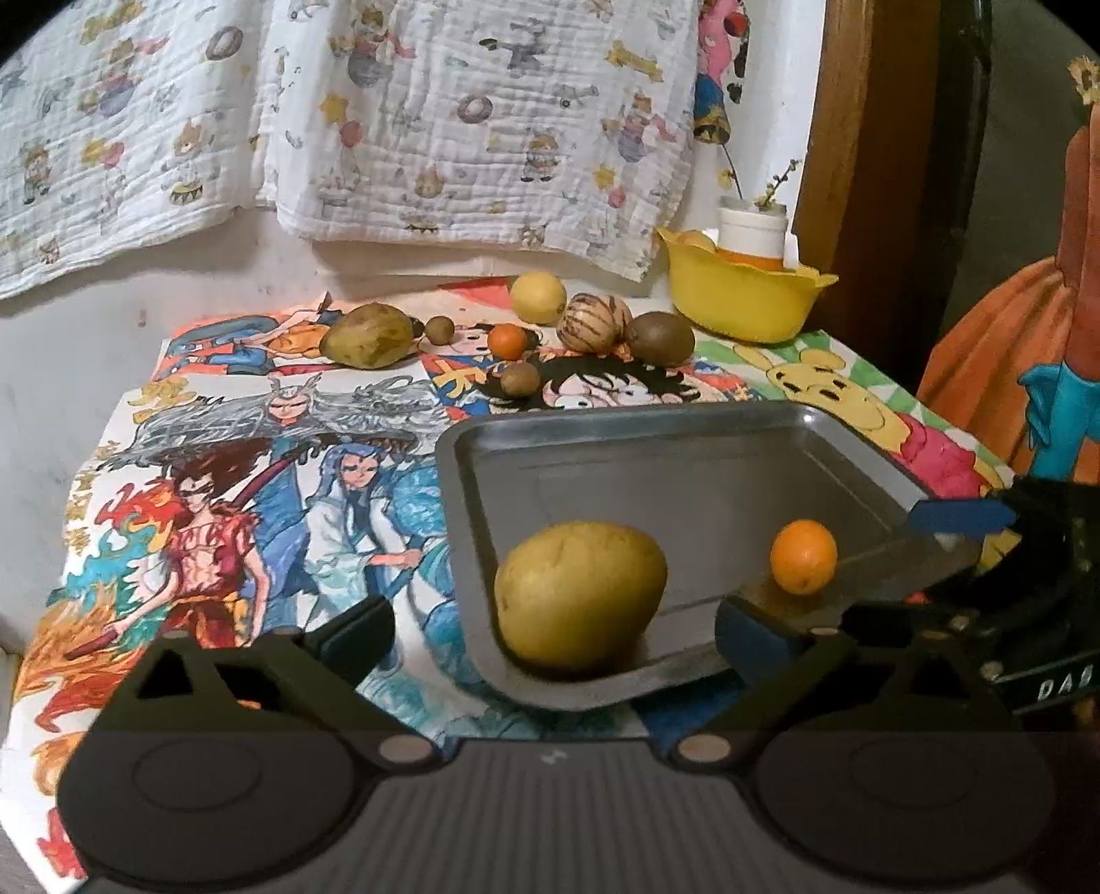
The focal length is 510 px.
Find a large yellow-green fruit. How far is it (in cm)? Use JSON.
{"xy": [581, 596], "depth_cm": 16.1}
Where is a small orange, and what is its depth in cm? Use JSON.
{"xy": [802, 554], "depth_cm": 20.8}
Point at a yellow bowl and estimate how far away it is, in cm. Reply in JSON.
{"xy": [745, 300], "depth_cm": 49.2}
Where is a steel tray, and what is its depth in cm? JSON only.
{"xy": [689, 474], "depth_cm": 30.7}
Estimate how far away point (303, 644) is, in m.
0.094
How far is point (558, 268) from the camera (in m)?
0.561
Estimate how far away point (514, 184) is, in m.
0.467
